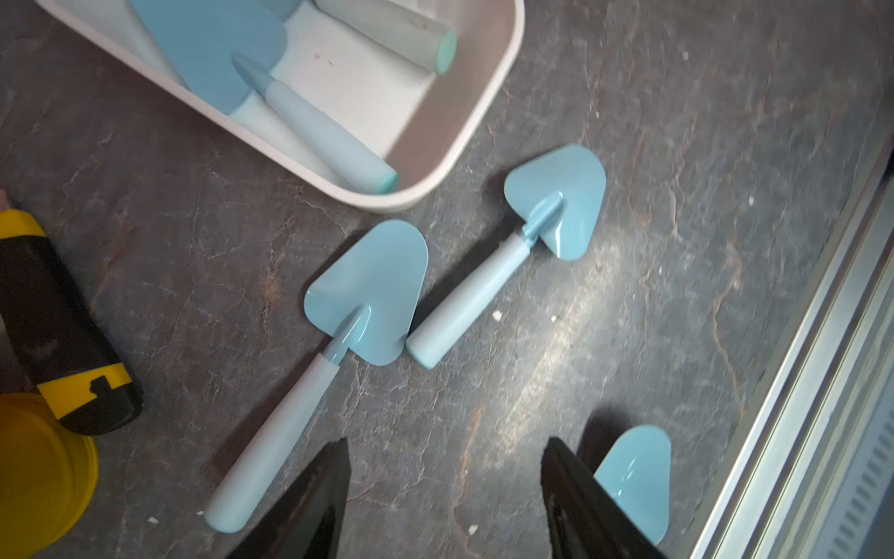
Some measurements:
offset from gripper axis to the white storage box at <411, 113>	2.3 cm left / 8.4 cm up
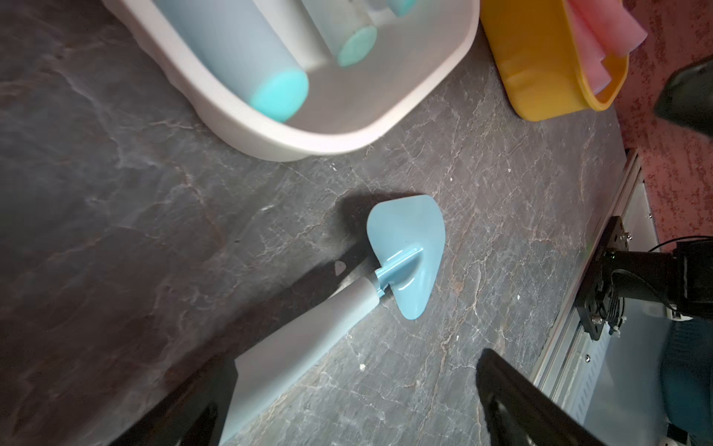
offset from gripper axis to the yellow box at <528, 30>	15.2 cm right / 12.8 cm up
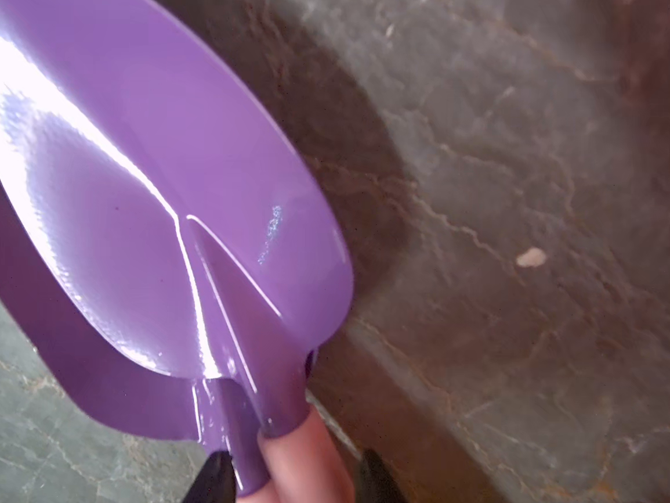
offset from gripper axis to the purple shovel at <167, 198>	2.9 cm left / 5.8 cm up
